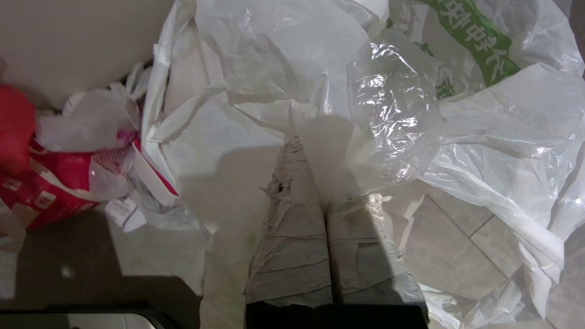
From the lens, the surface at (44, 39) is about 63 centimetres away.
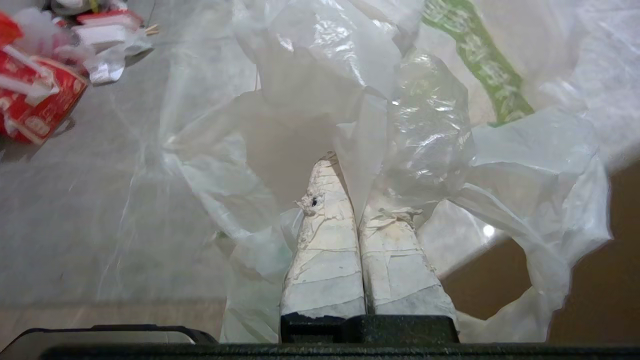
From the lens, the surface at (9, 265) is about 77 centimetres away.
